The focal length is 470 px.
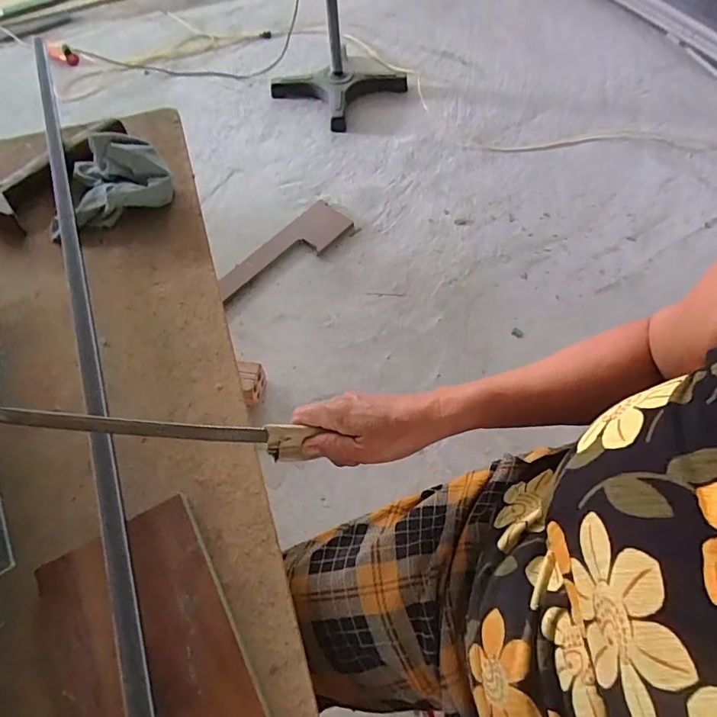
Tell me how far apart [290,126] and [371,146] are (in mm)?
274

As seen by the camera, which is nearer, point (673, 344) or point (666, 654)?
point (666, 654)

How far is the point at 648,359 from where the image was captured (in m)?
0.356

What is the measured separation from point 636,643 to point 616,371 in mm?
209

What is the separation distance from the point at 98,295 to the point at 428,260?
914mm

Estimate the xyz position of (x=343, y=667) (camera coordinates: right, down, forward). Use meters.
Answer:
(-0.013, 0.270, 0.414)

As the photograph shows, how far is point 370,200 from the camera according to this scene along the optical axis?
140.5cm

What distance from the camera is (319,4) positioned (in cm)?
181.1

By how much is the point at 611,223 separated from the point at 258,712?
1420mm

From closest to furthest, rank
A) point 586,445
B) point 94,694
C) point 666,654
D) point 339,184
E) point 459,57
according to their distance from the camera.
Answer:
1. point 666,654
2. point 586,445
3. point 94,694
4. point 339,184
5. point 459,57

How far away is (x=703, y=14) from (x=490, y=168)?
96.6cm

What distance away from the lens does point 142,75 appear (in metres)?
1.637

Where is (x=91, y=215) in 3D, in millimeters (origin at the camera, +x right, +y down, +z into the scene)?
(-346, -186, 615)

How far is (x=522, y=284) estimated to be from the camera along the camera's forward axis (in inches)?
49.26

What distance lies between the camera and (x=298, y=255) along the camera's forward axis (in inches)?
51.24

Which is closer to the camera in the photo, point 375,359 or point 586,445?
point 586,445

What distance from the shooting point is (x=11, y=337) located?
1.729 feet

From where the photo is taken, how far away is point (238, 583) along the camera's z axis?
0.408 m

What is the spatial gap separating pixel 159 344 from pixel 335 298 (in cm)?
74.7

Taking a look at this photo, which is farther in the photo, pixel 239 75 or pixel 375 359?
pixel 239 75

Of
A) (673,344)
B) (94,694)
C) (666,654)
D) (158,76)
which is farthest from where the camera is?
(158,76)

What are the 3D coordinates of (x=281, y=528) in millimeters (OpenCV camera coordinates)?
(-150, 333, 924)

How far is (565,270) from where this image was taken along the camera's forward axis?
1.262m
